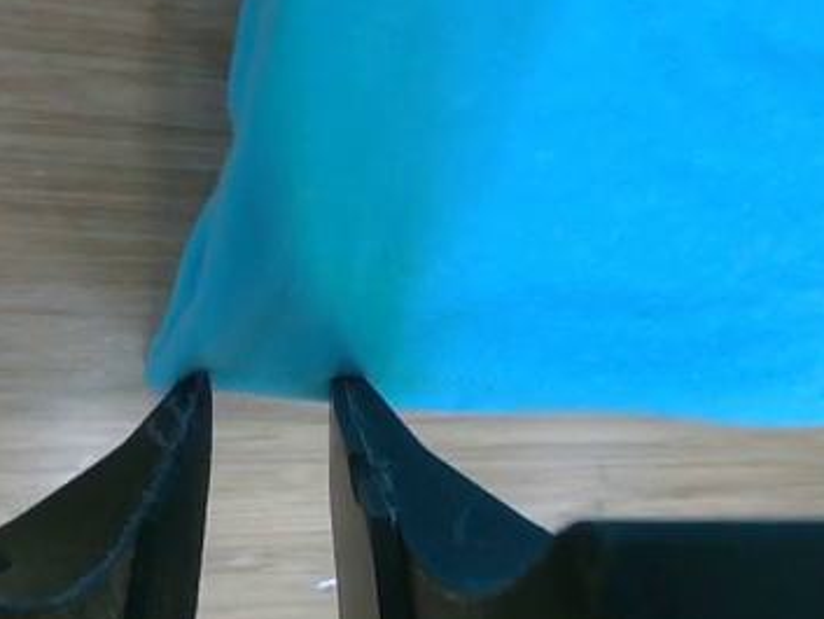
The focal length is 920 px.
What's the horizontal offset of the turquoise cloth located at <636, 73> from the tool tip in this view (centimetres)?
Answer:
Right 5.1 centimeters
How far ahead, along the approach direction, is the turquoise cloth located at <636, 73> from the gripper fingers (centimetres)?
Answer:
2.2 centimeters
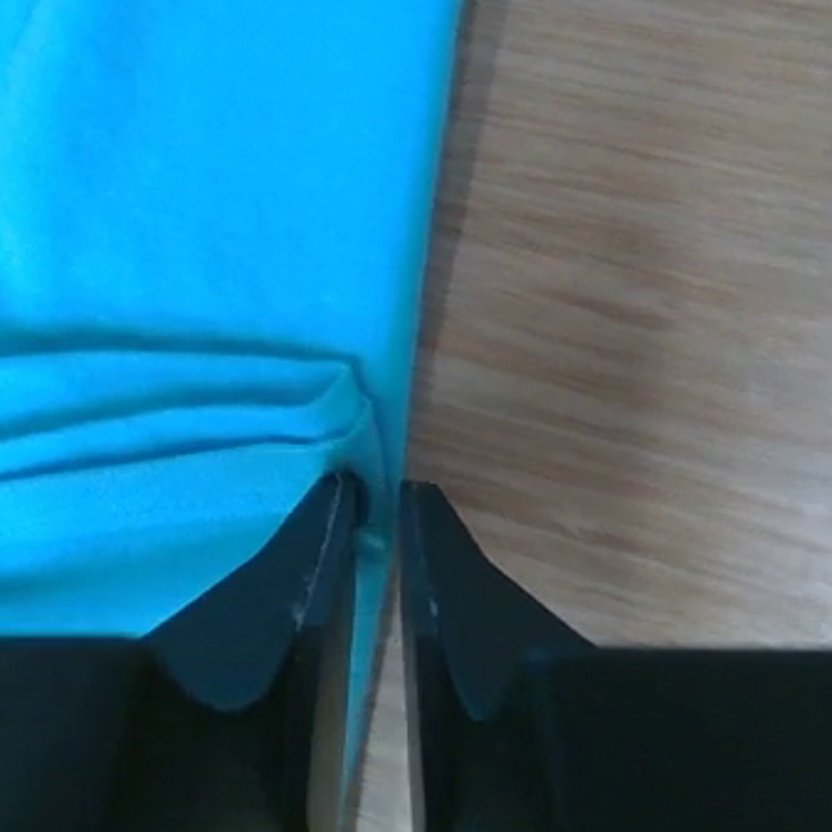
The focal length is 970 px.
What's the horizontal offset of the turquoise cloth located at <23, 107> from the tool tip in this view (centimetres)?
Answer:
Left 5.5 centimeters
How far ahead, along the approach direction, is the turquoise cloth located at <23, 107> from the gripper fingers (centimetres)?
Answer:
4.8 centimeters
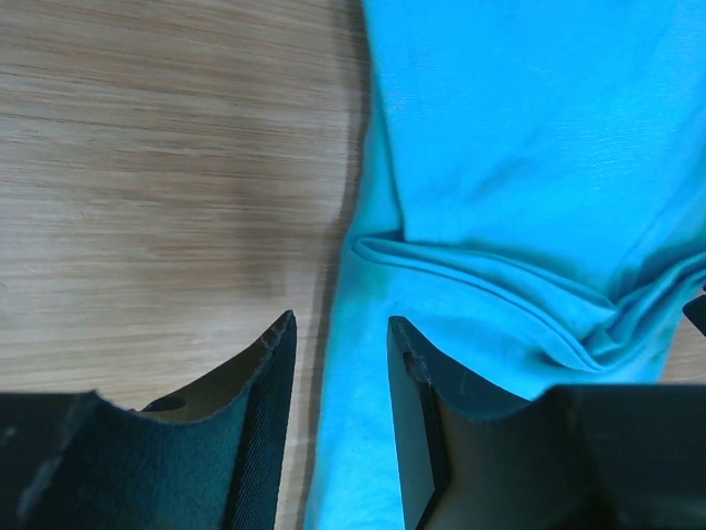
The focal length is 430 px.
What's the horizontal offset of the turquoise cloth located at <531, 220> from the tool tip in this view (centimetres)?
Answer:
Right 7.4 centimeters
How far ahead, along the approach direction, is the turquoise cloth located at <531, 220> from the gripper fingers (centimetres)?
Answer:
4.1 centimeters
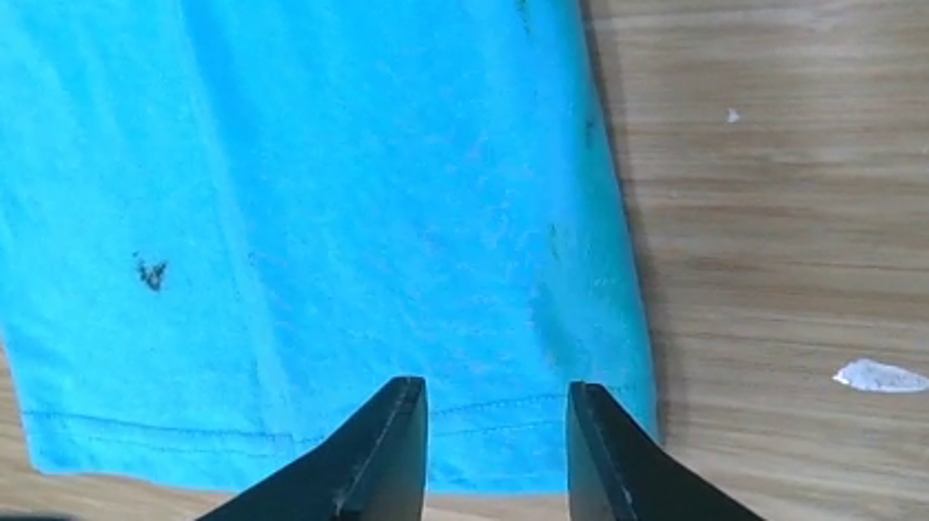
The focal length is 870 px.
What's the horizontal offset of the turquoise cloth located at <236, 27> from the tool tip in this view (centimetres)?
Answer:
Left 6.5 centimeters
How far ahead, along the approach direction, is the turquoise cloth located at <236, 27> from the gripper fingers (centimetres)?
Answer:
10.7 centimeters
